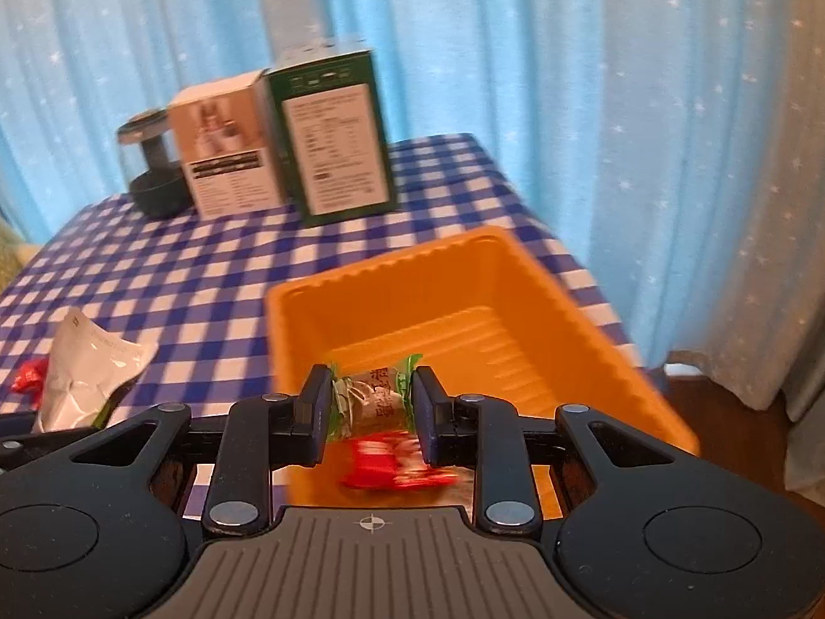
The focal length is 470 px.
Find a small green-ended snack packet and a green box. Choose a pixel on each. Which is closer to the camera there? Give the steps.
Small green-ended snack packet: pixel (370, 401), depth: about 13.6 cm
Green box: pixel (325, 100), depth: about 51.1 cm
Comparison: 13.6 < 51.1
Closer to the camera: small green-ended snack packet
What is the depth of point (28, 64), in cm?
97.2
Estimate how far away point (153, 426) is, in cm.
8.3
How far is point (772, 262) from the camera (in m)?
0.800
